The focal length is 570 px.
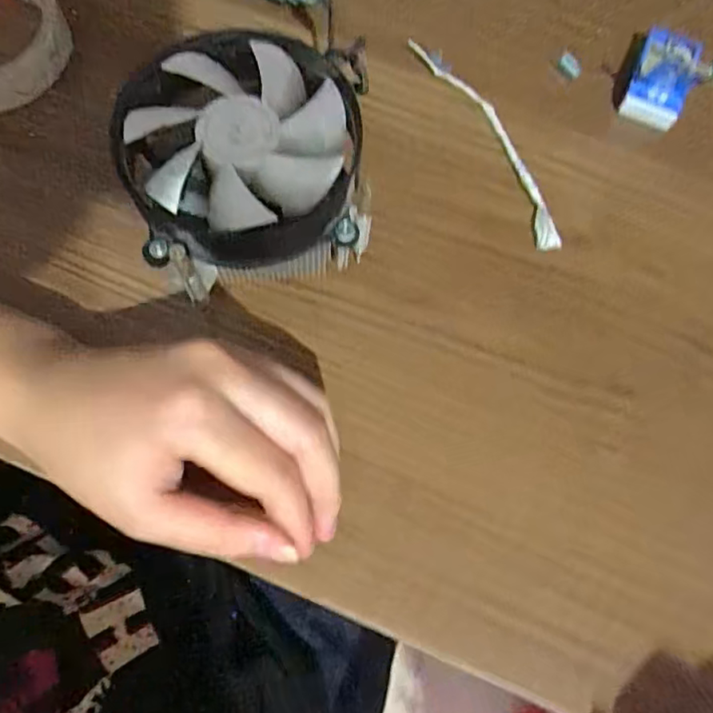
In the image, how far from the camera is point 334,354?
0.861ft

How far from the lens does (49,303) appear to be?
26.2 cm

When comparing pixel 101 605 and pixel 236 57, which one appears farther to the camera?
pixel 101 605

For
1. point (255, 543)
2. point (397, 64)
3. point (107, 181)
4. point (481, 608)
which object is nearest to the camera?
point (255, 543)

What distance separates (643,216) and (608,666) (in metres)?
0.211

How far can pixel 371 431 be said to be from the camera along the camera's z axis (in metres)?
0.254

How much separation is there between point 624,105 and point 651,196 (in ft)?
0.171

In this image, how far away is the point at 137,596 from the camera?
341mm

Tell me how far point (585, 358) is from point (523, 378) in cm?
3.1

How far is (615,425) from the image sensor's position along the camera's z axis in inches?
10.19

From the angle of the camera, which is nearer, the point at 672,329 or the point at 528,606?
the point at 528,606

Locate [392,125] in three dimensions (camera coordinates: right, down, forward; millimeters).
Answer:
(19, -124, 308)

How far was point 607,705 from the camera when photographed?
224 millimetres

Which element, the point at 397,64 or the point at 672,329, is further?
the point at 397,64

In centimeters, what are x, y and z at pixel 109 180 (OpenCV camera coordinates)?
(-12.2, -8.7, 28.5)

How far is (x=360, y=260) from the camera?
274mm

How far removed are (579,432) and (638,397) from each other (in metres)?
0.032

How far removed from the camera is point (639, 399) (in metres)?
0.261

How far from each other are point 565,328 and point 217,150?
0.172 m

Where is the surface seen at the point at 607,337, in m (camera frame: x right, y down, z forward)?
(0.117, -0.009, 0.268)

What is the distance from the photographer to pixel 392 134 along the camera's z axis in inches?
12.07

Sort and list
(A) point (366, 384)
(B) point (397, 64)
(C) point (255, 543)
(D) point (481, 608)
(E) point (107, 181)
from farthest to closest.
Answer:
1. (B) point (397, 64)
2. (E) point (107, 181)
3. (A) point (366, 384)
4. (D) point (481, 608)
5. (C) point (255, 543)

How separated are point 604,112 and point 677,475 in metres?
0.197
